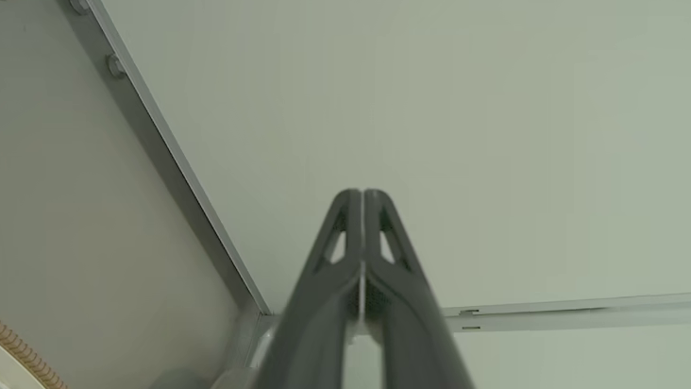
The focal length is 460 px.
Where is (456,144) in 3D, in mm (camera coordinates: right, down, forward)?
(163, -74, 656)

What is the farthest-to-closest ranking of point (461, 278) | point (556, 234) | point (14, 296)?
1. point (461, 278)
2. point (556, 234)
3. point (14, 296)

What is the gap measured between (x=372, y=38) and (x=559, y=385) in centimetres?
82.0

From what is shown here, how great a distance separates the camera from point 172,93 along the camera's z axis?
667 millimetres

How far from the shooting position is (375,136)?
666 mm

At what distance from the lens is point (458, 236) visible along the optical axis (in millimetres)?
770

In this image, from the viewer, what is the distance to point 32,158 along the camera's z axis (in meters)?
0.57

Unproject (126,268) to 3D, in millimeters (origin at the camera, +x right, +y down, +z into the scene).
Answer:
(-332, 112, 706)

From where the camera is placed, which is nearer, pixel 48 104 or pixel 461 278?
pixel 48 104

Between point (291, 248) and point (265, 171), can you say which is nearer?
point (265, 171)

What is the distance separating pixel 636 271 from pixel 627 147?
25.7cm

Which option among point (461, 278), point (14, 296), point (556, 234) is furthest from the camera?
point (461, 278)

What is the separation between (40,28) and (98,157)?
18.7 cm

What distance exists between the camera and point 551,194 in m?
0.68

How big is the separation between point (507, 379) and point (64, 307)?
32.90 inches

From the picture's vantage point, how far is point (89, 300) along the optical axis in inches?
24.79

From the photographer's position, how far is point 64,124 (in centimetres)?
62.0

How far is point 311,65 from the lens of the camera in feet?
2.00

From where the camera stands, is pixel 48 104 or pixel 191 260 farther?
pixel 191 260

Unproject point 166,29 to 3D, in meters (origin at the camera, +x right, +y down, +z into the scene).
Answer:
(-0.237, -0.223, 0.604)

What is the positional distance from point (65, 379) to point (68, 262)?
14.6 centimetres

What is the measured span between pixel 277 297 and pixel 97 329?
36.5cm

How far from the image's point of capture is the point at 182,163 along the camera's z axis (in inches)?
29.51
